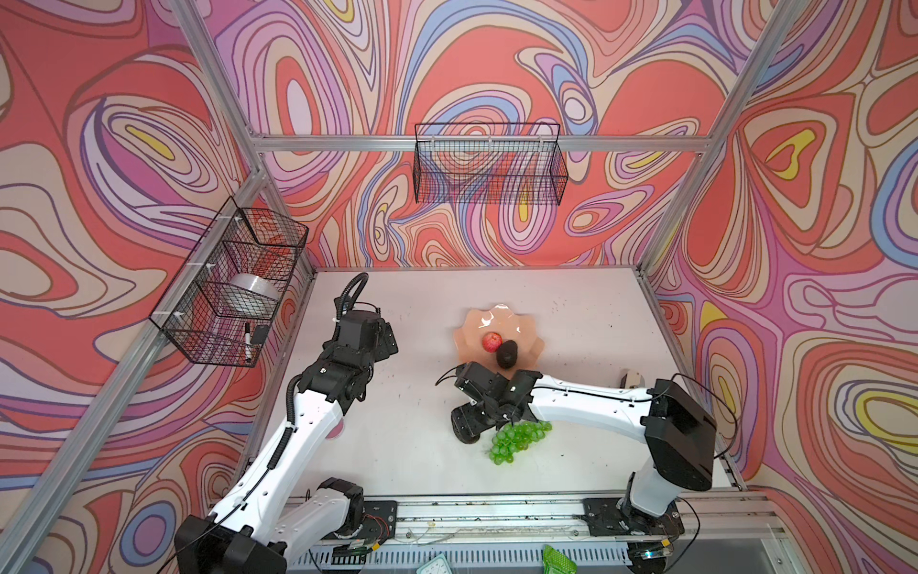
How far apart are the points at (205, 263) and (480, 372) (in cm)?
59.7
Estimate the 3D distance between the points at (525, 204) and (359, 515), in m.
0.93
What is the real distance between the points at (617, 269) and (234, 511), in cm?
125.7
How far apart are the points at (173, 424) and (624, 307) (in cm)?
120.5
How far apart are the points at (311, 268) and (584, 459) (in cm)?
104.4
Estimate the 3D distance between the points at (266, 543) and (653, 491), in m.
0.57
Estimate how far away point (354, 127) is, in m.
0.91
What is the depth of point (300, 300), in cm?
119.8
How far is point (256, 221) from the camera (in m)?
0.96
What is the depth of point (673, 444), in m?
0.43
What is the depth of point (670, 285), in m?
1.14
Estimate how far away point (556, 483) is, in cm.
81.0
